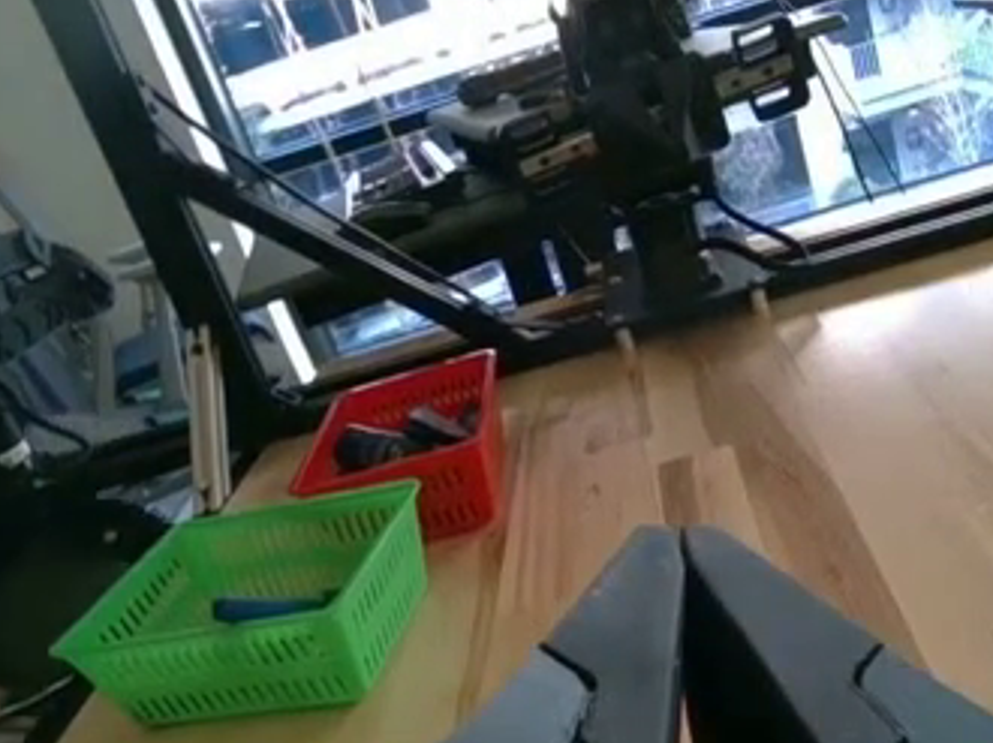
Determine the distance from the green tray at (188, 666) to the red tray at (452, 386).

0.279 m

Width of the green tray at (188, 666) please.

0.171 m

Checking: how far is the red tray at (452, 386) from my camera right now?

0.663 m

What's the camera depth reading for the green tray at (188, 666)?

0.427 m

